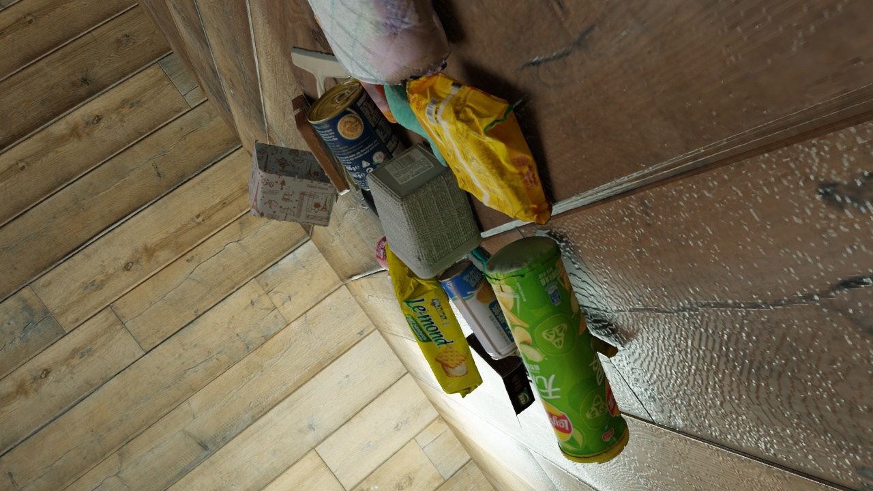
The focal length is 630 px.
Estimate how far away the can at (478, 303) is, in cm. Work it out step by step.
Opposite edges: (453, 264), (511, 356)
True span across the line of sight ≈ 14.4 cm
Span in the image = √((511 - 453)² + (356 - 264)²) = 109 px
Depth = focal length × true span / span in the image = 630 × 14.4 / 109 = 83.2 cm
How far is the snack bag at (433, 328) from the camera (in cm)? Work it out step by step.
Opposite edges: (386, 242), (457, 393)
True span across the line of sight ≈ 25.0 cm
Span in the image = √((457 - 386)² + (393 - 242)²) = 167 px
Depth = focal length × true span / span in the image = 630 × 25.0 / 167 = 94.3 cm
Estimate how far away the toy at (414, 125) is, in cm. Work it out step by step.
Opposite edges: (398, 84), (444, 166)
True span across the line of sight ≈ 9.4 cm
Span in the image = √((444 - 398)² + (166 - 84)²) = 94 px
Depth = focal length × true span / span in the image = 630 × 9.4 / 94 = 63.0 cm
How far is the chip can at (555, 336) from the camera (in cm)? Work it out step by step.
Opposite edges: (514, 241), (607, 460)
True span across the line of sight ≈ 22.5 cm
Span in the image = √((607 - 514)² + (460 - 241)²) = 238 px
Depth = focal length × true span / span in the image = 630 × 22.5 / 238 = 59.6 cm
